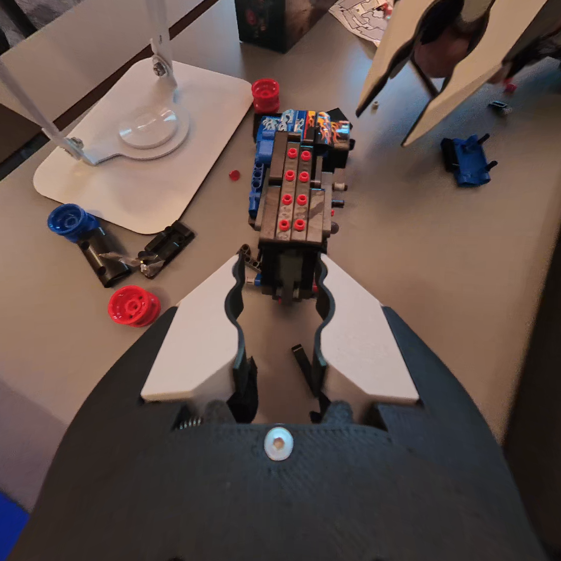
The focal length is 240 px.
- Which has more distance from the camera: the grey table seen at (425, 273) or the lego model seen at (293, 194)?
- the grey table
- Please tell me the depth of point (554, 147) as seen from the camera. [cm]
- 24.8 centimeters from the camera.
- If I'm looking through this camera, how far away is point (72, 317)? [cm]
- Its depth is about 19.9 centimeters.
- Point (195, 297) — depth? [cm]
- I'd estimate 9.7 centimeters.
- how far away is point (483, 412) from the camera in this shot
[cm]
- The depth is 17.1 centimeters.
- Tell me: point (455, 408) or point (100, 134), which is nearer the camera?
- That would be point (455, 408).
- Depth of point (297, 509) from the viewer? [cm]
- Looks like 4.1 centimeters.
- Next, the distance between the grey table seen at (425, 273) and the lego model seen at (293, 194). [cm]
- Around 14.4 centimeters, point to point.
